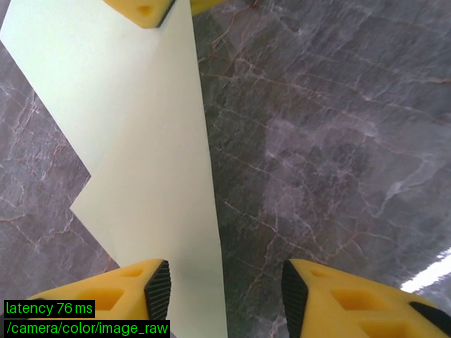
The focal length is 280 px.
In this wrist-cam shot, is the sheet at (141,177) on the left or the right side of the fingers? left
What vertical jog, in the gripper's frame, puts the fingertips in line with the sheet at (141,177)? 1.3 centimetres up
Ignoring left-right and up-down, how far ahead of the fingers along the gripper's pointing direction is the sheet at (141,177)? 4.4 centimetres
